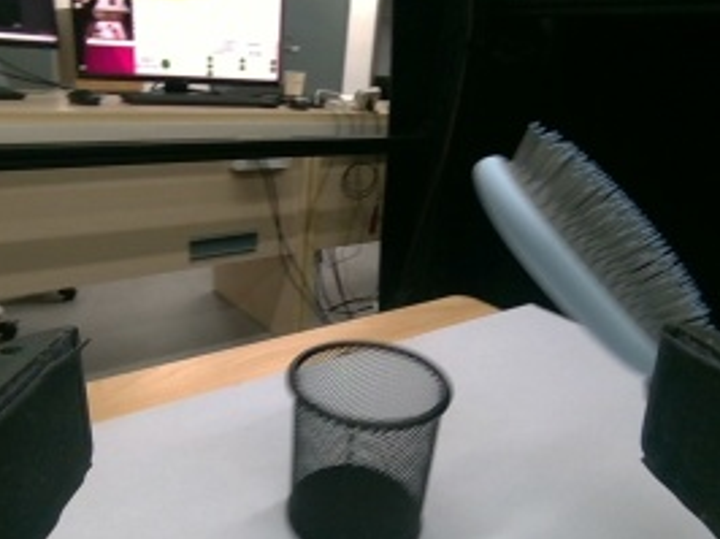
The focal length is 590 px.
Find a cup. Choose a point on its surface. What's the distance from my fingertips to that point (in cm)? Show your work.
Where the fingertips would meet: pixel (354, 350), depth ≈ 11.4 cm
Cup: pixel (369, 388), depth ≈ 35.9 cm
Ahead = object depth - fingertip depth = 35.9 - 11.4 = 24.5 cm
Right of the fingertips ≈ 3.0 cm
Down from the fingertips ≈ 3.9 cm
Total distance = √(ahead² + right² + down²) = √(24.5² + 3.0² + 3.9²) = 25.0 cm
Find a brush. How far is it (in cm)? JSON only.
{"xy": [583, 239], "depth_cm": 23.1}
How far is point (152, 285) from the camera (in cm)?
230.6
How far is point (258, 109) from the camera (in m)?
1.624
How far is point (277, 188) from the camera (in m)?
1.647
